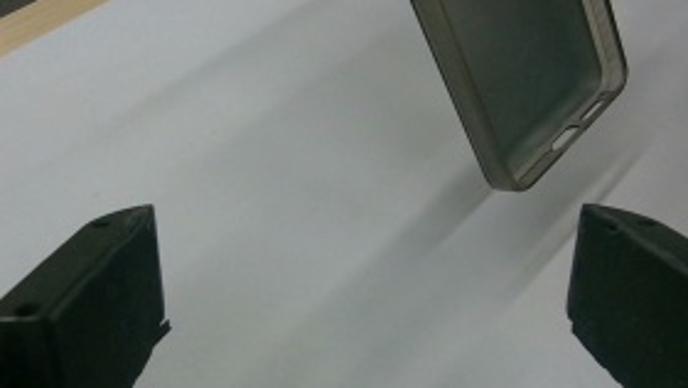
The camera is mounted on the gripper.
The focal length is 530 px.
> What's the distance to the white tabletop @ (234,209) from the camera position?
Close to 239 mm.
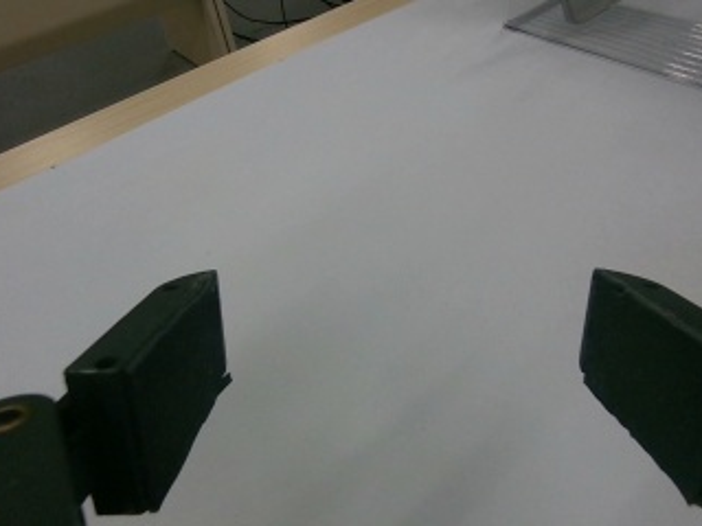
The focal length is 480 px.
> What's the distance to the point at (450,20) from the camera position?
Close to 440 mm.
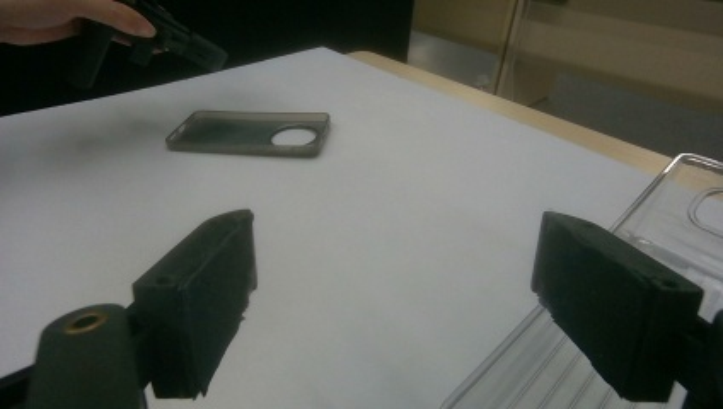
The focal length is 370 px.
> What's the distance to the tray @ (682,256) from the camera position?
Close to 270 mm.
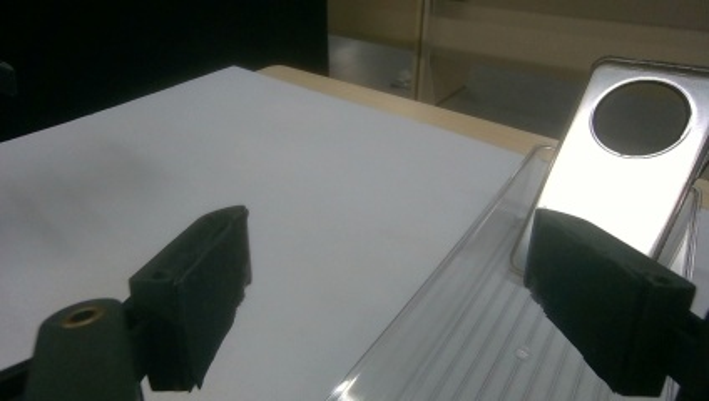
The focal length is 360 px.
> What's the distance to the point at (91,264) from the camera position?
Close to 291 mm.
